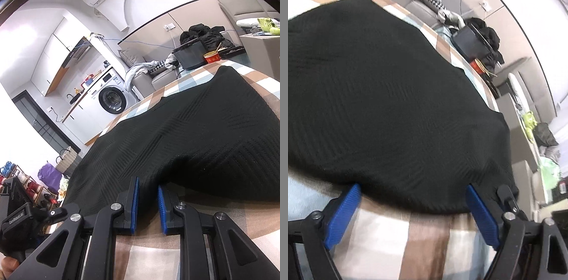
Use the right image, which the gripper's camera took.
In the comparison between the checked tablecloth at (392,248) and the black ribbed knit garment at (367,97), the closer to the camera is the checked tablecloth.
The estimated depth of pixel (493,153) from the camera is 34.6cm.
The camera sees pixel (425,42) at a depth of 33.5cm.
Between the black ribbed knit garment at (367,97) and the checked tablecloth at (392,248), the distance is 16.1cm.
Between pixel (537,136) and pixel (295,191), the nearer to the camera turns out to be pixel (295,191).
